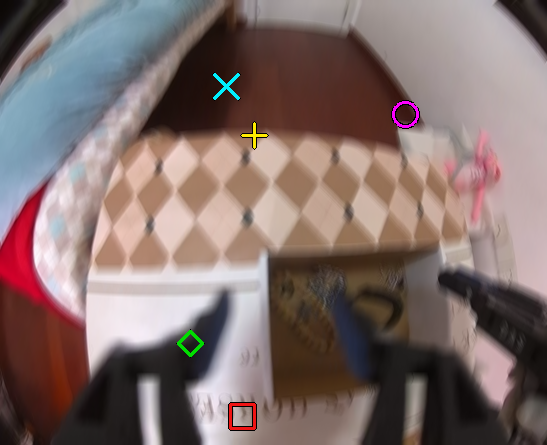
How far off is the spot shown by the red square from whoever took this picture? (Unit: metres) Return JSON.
{"value_m": 0.167}

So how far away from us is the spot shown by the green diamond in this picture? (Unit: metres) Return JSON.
{"value_m": 0.063}

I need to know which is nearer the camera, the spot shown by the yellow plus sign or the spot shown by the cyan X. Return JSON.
{"value": "spot shown by the yellow plus sign"}

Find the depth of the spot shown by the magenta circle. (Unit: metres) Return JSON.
{"value_m": 1.015}

